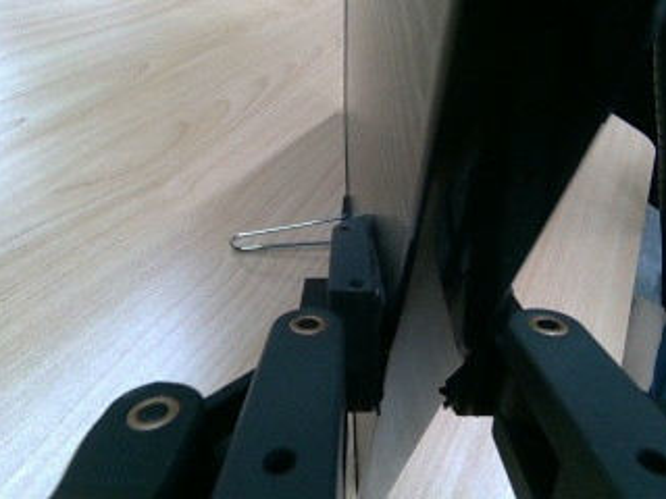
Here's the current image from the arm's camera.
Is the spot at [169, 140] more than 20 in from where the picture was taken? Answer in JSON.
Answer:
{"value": false}
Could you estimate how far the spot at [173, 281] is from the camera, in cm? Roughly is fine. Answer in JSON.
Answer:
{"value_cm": 25}
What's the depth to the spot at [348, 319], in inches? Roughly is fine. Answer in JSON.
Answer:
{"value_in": 3}
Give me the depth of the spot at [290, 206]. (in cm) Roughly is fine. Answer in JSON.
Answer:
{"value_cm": 31}
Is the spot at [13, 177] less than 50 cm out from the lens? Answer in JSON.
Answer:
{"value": true}
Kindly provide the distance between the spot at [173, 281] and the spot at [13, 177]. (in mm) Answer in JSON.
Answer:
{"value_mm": 110}
